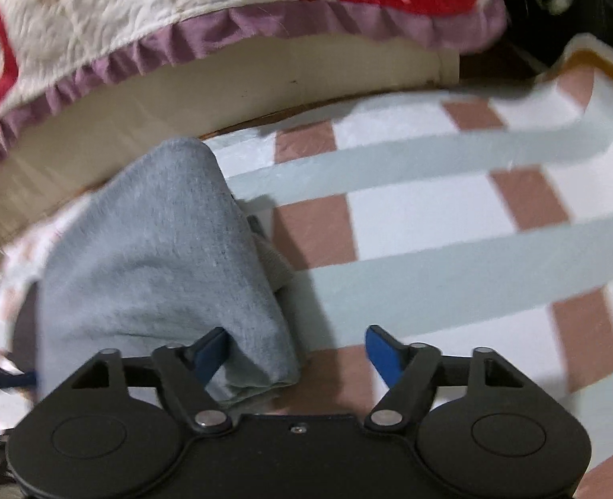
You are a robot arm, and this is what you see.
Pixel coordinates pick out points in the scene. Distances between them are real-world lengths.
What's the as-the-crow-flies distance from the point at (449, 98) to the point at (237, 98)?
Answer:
25.3 centimetres.
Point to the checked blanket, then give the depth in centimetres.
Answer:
(442, 227), 18.0 centimetres
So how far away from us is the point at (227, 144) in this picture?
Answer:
31.5 centimetres.
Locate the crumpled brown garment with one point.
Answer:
No crumpled brown garment in this image.
